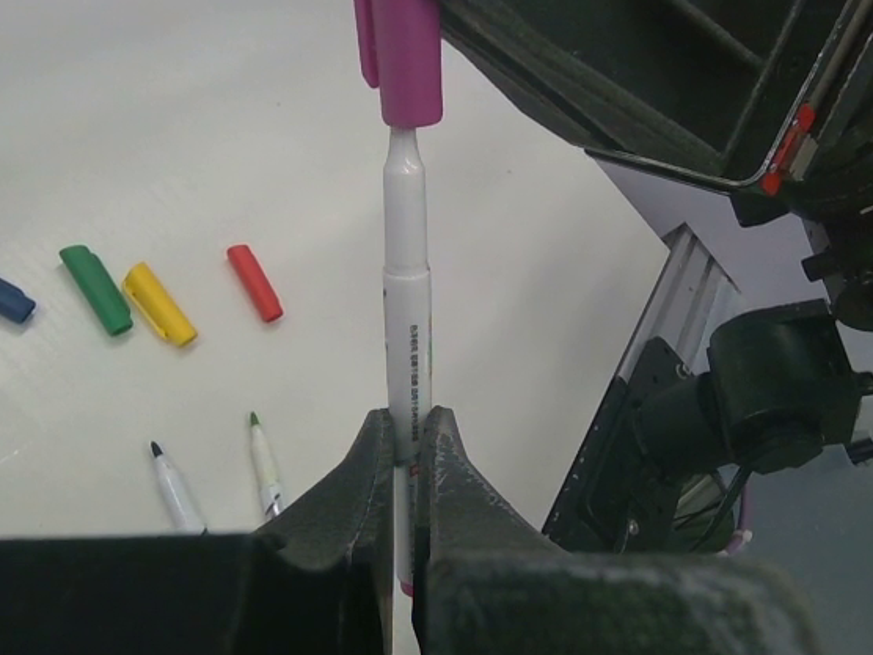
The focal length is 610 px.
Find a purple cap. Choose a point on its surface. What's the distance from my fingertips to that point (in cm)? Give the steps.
Where the fingertips would meet: at (413, 422), depth: about 14.8 cm
Purple cap: at (396, 14), depth: about 9.8 cm
Forward = object depth - fingertip depth = 9.8 - 14.8 = -5.0 cm
Right of the fingertips: about 0.0 cm
Down from the fingertips: about -7.4 cm
Straight-line distance = sqrt(forward^2 + right^2 + down^2) = sqrt((-5.0)^2 + 0.0^2 + (-7.4)^2) = 8.9 cm
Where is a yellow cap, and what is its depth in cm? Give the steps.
Pixel: (142, 283)
Opposite edges: (130, 271), (186, 345)
Span in pixels = sqrt((186 - 130)^2 + (345 - 271)^2) = 93 px
Physical span: about 4.1 cm
Depth = focal length * physical span / span in pixels = 610 * 4.1 / 93 = 26.9 cm
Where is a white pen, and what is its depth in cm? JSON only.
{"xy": [186, 517], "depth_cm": 24.4}
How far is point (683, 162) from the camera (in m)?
0.13
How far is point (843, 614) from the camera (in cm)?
50.6
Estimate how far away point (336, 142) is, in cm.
40.0
